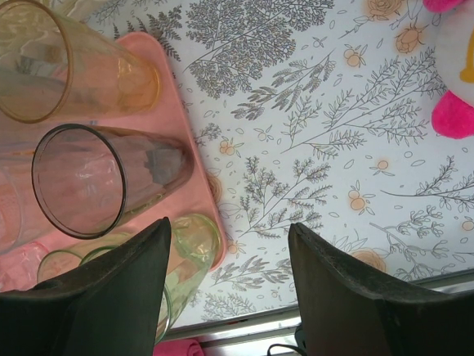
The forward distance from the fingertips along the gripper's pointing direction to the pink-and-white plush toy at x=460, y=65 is 12.3 cm.
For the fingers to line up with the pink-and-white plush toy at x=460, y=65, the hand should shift 15.7 cm right.
